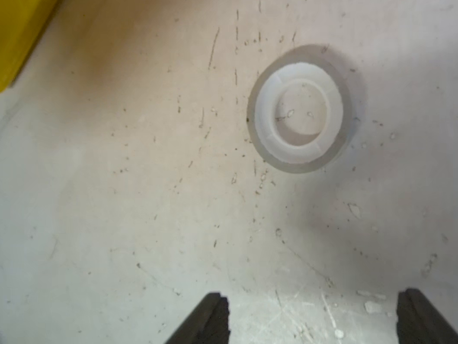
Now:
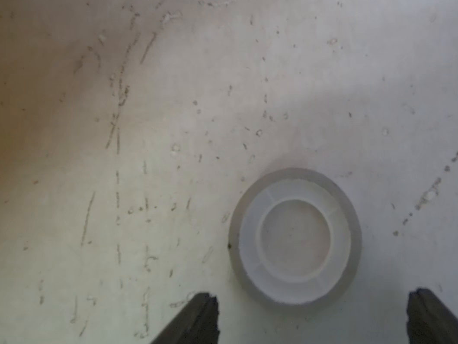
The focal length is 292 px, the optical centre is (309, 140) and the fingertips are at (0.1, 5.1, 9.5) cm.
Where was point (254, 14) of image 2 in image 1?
out of view
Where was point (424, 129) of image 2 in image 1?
out of view
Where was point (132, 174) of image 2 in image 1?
[249, 12]
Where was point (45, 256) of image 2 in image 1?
[182, 77]
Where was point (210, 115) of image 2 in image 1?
out of view
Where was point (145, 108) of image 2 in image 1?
out of view
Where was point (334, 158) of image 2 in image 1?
out of view
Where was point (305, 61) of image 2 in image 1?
out of view
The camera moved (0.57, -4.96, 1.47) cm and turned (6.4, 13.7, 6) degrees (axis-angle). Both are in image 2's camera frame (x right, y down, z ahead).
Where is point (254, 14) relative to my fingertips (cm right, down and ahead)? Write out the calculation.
Match in image 1: out of view, so can't triangulate
Depth ~ 12.2 cm
Right of the camera ~ -2.3 cm
Down from the camera ~ -4.9 cm
Offset = (right, down, depth) - fingertips = (-2.3, -4.9, 12.2) - (0.1, 5.1, 9.5) = (-2.4, -10.0, 2.7) cm
Between the fingers? no
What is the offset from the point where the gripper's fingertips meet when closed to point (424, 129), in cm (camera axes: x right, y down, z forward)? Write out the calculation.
Match in image 1: out of view, so can't triangulate
Depth ~ 11.0 cm
Right of the camera = (x - centre x) * depth / focal length = (424 - 309) * 11.0 / 292 = 4.3 cm
Down from the camera = (y - centre y) * depth / focal length = (129 - 140) * 11.0 / 292 = -0.4 cm
Offset = (right, down, depth) - fingertips = (4.3, -0.4, 11.0) - (0.1, 5.1, 9.5) = (4.2, -5.5, 1.5) cm
Between the fingers? no
